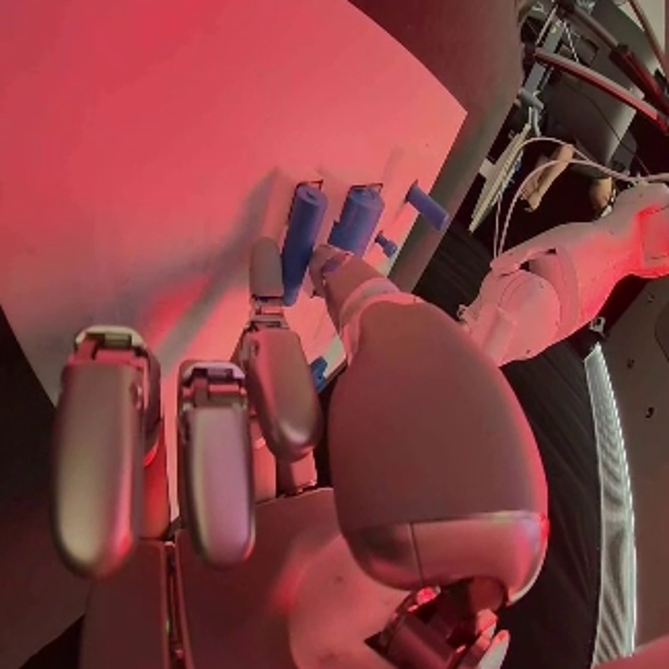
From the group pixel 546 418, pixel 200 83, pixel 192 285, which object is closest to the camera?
pixel 200 83

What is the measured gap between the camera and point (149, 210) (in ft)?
0.25

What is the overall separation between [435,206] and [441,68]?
3.81 inches

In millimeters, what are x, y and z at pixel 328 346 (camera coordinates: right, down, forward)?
(-8, 13, 373)

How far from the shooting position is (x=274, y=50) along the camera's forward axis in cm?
7.7

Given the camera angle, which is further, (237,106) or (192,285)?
(192,285)

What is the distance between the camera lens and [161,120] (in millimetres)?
63

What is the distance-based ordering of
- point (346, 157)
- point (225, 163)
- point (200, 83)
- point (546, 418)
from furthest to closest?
point (546, 418) > point (346, 157) > point (225, 163) > point (200, 83)

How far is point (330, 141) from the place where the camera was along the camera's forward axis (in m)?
0.13

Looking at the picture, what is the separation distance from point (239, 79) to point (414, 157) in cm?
19.1

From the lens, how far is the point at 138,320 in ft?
0.32

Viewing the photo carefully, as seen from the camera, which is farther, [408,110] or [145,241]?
[408,110]

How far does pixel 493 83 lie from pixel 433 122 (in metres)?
0.20

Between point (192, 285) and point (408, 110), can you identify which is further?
point (408, 110)

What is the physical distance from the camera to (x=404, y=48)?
4.98 inches

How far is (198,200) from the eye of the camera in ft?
0.30

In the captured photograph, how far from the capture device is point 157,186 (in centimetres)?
7.4

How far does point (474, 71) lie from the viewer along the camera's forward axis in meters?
0.22

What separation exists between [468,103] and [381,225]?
6.94 inches

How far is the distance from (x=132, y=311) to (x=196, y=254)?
32mm

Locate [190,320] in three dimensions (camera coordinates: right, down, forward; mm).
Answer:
(-70, -6, 124)

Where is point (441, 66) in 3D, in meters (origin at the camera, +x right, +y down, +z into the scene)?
(0.086, -0.166, 0.171)

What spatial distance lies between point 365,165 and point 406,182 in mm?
88
